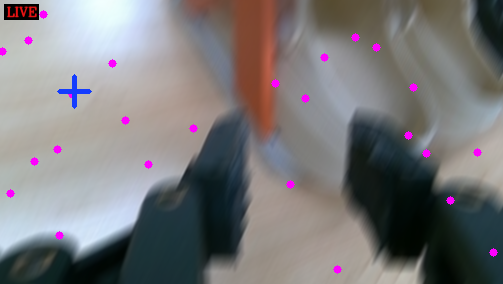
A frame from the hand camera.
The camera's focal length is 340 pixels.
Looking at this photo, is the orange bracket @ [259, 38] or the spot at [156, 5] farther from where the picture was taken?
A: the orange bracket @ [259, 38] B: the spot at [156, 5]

B

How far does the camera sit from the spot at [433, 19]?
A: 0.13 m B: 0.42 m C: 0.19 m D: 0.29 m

D

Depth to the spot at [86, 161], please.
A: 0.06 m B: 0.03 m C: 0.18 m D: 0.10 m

C

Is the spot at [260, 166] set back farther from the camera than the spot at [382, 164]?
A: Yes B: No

A

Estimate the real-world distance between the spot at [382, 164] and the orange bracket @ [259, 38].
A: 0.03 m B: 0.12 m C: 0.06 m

B

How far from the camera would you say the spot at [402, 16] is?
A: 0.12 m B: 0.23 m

B

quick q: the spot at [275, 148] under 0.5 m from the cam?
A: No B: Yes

B

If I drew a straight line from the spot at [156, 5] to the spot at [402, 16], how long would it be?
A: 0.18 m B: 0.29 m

A

